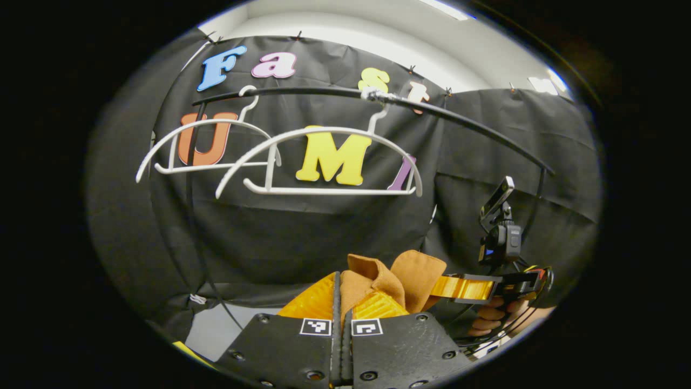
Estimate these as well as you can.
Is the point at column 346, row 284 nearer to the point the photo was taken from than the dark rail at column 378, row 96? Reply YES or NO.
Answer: YES
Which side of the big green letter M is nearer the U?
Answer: The left side, but the M is yellow.
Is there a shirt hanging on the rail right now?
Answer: No, nothing's hung there.
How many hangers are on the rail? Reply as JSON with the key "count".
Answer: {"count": 2}
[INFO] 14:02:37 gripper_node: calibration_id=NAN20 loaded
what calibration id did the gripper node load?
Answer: The gripper node loaded calibration id NAN20.
